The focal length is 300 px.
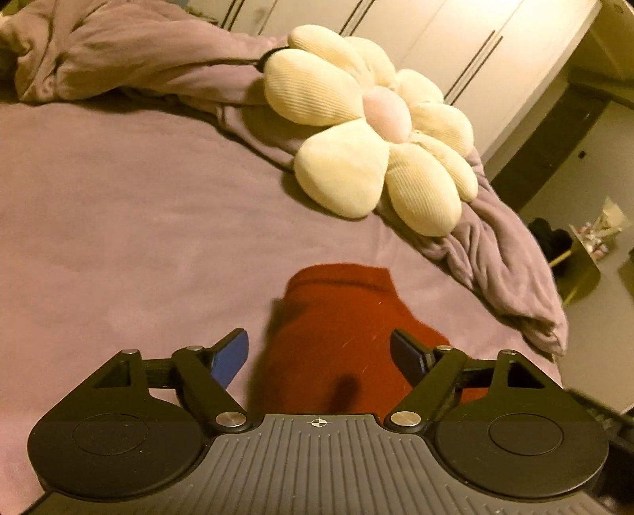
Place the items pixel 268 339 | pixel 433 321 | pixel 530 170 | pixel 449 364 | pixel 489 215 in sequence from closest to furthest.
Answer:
1. pixel 449 364
2. pixel 268 339
3. pixel 433 321
4. pixel 489 215
5. pixel 530 170

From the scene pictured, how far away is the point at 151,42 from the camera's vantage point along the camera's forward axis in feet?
1.119

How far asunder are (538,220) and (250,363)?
106.92 inches

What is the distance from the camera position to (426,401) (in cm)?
6.8

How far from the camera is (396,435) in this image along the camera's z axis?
0.182ft

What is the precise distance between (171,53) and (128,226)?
1.075 ft

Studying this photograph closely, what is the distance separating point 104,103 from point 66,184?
0.253 meters

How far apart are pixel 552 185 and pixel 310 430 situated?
11.996ft

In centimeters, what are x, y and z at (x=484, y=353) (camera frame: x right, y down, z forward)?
(27.7, 15.4, 42.1)

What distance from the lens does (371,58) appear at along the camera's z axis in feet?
1.852

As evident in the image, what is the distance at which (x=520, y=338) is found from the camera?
0.498 meters

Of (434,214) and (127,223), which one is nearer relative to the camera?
(127,223)

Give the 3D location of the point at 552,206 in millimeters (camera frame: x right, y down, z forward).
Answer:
(2469, -559, 2369)

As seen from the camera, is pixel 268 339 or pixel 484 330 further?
pixel 484 330

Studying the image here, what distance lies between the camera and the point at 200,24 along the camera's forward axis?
395 millimetres

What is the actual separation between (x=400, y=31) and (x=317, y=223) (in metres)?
1.828

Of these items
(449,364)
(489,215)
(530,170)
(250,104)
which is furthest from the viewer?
(530,170)

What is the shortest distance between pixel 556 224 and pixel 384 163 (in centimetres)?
281.7

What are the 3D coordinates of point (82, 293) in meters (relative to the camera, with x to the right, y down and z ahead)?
(-0.218, 0.031, 0.213)

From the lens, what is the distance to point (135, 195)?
315mm

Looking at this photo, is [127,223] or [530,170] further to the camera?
[530,170]

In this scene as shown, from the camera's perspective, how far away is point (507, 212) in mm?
588

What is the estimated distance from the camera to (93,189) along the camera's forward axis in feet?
0.941
